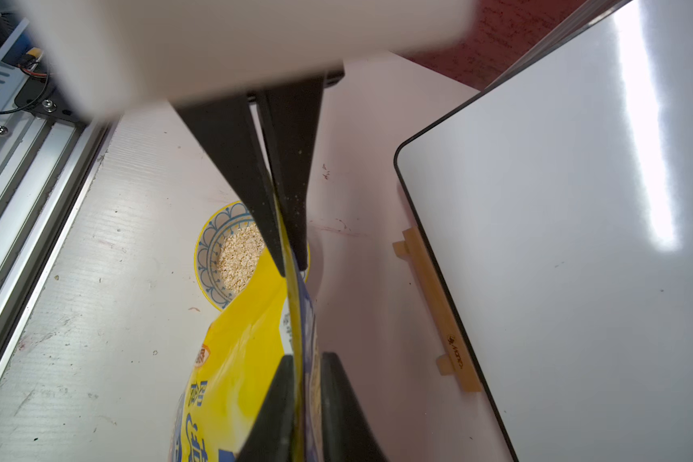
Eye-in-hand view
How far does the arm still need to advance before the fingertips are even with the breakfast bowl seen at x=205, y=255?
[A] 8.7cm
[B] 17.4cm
B
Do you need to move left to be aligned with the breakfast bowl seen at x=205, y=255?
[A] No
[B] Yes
B
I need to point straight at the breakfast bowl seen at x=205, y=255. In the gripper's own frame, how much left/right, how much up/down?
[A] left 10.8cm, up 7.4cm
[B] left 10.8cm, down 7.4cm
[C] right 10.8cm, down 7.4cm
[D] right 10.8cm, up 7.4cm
B
